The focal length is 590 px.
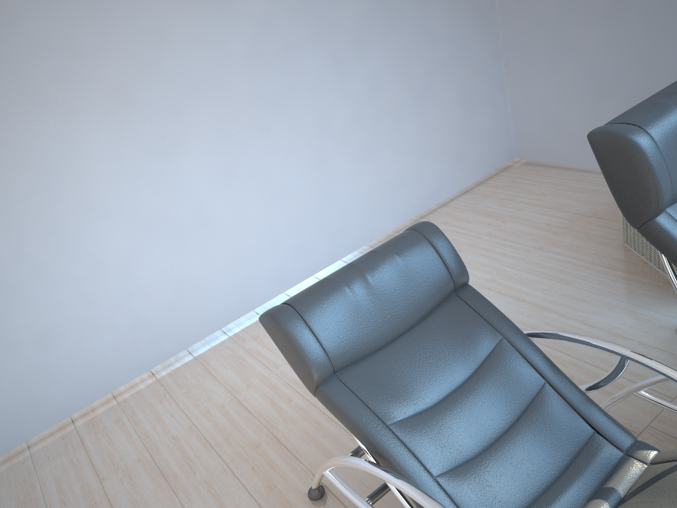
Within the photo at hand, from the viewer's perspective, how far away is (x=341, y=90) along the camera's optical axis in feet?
12.6

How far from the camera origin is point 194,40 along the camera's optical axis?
10.6 feet

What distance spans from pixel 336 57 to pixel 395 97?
1.83 feet

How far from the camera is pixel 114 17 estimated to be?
2.98 m

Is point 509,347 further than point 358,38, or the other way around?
point 358,38

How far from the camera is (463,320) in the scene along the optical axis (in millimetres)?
2062

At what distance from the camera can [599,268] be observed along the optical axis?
3.32m

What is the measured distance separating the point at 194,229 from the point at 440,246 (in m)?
1.84

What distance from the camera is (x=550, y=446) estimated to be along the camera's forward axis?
1816 mm

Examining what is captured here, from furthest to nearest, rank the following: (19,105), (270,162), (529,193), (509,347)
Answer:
1. (529,193)
2. (270,162)
3. (19,105)
4. (509,347)

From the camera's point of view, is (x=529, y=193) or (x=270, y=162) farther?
(x=529, y=193)

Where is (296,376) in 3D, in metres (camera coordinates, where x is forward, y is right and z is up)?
(3.17, -0.23, -0.66)

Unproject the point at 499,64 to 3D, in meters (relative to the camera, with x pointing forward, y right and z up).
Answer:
(4.63, 1.27, 1.50)

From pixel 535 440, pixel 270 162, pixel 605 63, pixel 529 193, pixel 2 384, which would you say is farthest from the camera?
pixel 529 193

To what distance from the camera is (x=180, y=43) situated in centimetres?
320

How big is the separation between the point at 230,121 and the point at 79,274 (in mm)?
1211

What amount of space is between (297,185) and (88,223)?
4.28 feet

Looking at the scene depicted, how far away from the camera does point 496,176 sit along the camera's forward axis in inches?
191

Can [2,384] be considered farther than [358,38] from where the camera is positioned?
No

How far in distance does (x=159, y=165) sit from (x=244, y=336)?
3.81 feet

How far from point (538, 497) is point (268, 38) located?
2.84 m

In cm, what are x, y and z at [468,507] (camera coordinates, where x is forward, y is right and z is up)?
(166, 37, -72)

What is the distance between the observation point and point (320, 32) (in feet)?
12.0
